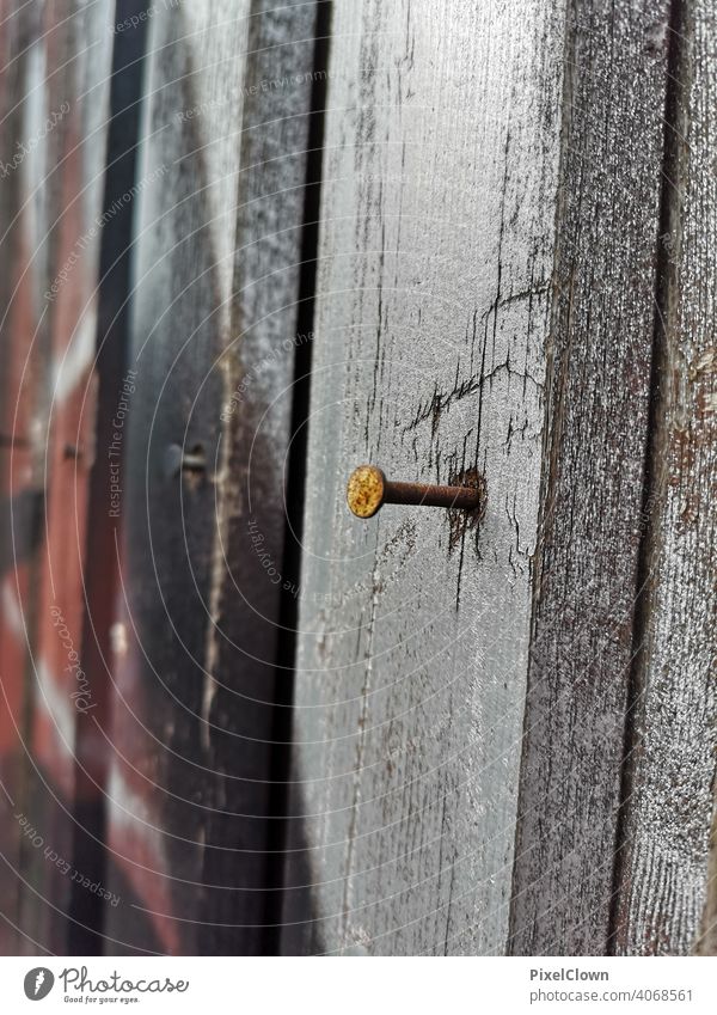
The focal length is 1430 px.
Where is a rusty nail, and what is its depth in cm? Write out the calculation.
Pixel: (392, 493)
Edges: (347, 489), (482, 497)
Size in the image = sqrt((482 - 347)^2 + (497 - 489)^2) = 135 px
True size: about 2.2 cm
Distance = focal length * true size / size in the image = 1430 * 2.2 / 135 = 23.3 cm
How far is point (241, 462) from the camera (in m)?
0.293
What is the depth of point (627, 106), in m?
0.227
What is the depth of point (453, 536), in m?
0.244
